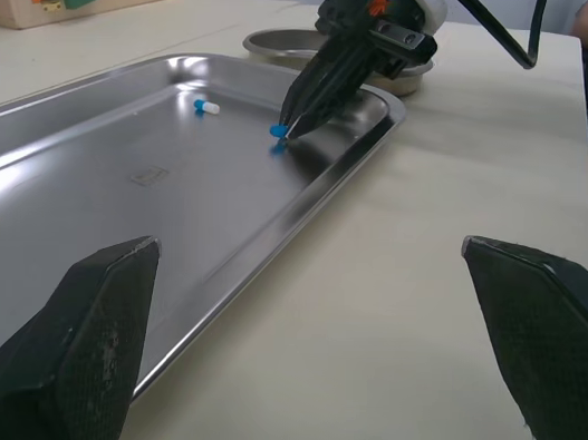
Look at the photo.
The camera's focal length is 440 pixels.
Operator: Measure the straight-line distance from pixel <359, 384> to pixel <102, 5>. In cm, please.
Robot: Around 63.5 centimeters, point to point.
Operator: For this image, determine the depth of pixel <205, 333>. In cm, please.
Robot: About 15.5 centimeters.
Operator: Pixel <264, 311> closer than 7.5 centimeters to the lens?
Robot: No
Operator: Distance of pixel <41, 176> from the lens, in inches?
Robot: About 9.3 inches.
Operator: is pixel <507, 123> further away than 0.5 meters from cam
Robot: No
